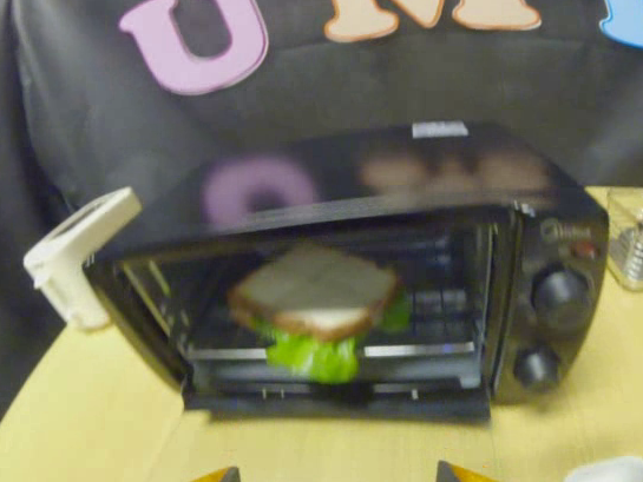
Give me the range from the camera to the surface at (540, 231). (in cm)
17.0 cm, roughly.
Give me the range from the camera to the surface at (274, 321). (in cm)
27.1 cm, roughly.
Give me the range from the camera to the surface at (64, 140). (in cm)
73.6 cm, roughly.
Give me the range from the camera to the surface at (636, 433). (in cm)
18.9 cm, roughly.
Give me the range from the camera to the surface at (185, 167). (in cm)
76.7 cm, roughly.
